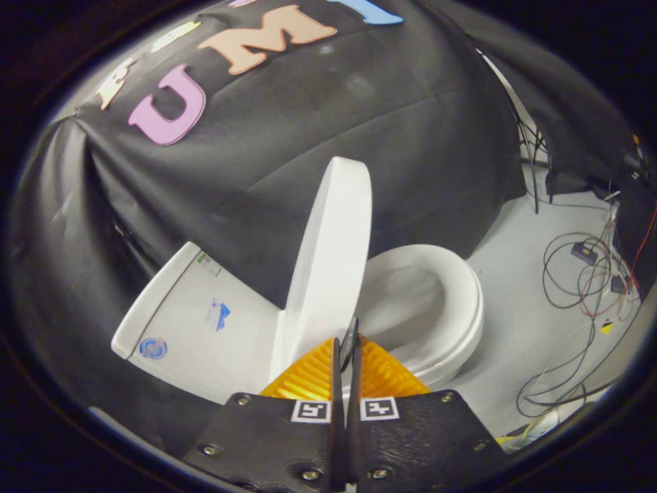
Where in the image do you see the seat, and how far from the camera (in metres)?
[449, 302], 0.315 metres

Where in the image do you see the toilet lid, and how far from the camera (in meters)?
(331,263), 0.137 meters

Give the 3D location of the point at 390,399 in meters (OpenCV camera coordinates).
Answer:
(0.022, 0.067, 0.064)

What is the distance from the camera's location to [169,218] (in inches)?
25.91

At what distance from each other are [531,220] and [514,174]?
266 millimetres

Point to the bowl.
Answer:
[404, 302]

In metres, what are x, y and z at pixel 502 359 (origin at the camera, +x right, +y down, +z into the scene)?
(0.507, 0.379, 0.427)

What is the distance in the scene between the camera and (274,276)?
2.800 feet

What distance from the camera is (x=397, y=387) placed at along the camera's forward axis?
0.255ft

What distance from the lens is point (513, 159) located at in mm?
623

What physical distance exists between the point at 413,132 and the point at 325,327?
67.2 centimetres

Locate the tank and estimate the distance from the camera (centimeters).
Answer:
(188, 314), 34.3 centimeters

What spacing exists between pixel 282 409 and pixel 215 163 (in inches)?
28.82

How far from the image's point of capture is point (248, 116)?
0.523 m

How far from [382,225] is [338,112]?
0.441 metres

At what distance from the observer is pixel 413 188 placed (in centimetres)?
66.4

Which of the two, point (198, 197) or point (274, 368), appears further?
point (198, 197)

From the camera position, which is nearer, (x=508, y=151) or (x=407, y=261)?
(x=407, y=261)

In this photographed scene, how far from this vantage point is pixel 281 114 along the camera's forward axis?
20.89 inches

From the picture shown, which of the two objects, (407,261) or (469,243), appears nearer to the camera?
(407,261)

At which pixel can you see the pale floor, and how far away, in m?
(517, 328), 0.471 m

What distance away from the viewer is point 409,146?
58.7 cm
